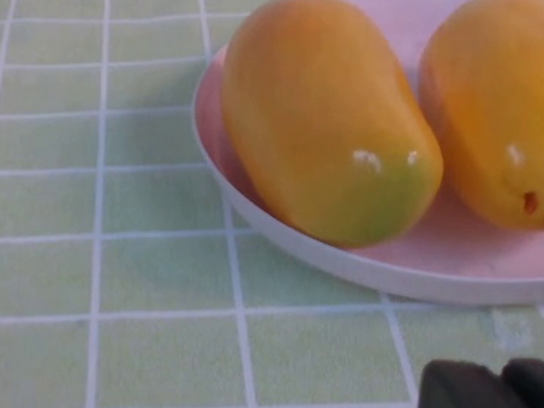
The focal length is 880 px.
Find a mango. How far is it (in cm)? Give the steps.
Position in the image: (330, 135)
Edges: (242, 164), (407, 82)
Size in the image = √((407 − 242)² + (164 − 82)²) = 184 px
Actual size ≈ 5.9 cm
Distance = focal length × actual size ÷ size in the image = 880 × 5.9 ÷ 184 = 28.2 cm
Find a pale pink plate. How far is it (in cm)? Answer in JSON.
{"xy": [453, 257], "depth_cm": 30.1}
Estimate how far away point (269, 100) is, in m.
0.29
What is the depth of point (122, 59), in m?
0.41
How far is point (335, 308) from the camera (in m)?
0.29
